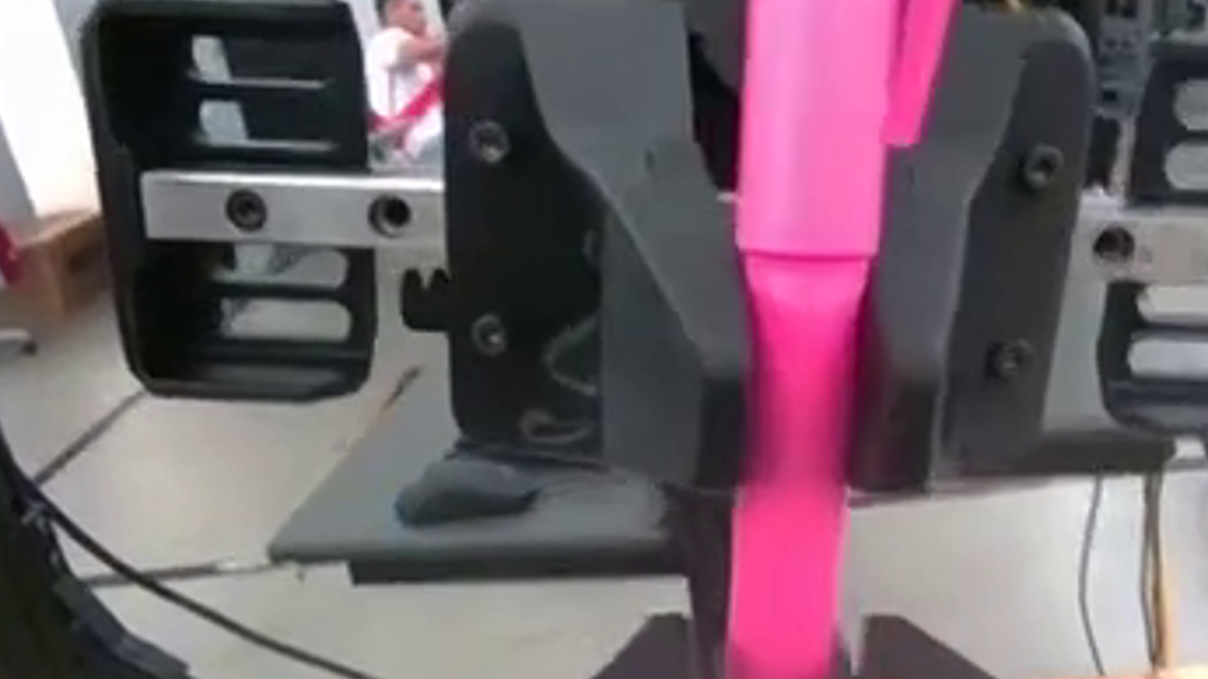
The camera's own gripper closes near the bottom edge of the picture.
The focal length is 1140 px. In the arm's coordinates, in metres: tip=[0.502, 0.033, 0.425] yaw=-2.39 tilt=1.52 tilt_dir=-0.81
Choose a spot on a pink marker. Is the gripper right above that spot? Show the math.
Pink marker: pixel (796, 362)
Where the gripper would land: (781, 665)
Error right in the image ≈ 0.004 m
Error up in the image ≈ -0.003 m
Image right, in the arm's axes = (cos(yaw), sin(yaw)) = (cos(-2.39), sin(-2.39)) = (-0.731, -0.683)
Image up, in the arm's axes = (-sin(yaw), cos(yaw)) = (0.683, -0.731)
Move = error right * image right + error up * image up = 0.004 * (-0.731, -0.683) + (-0.003) * (0.683, -0.731) = (-0.005, -0.001) m
New position = tip + move = (0.502, 0.033) + (-0.005, -0.001) = (0.497, 0.032) m
Distance to move = sqrt((-0.005)^2 + (-0.001)^2) = 0.005 m
Lined up (within 0.02 m)? 0.005 < 0.02, so yes
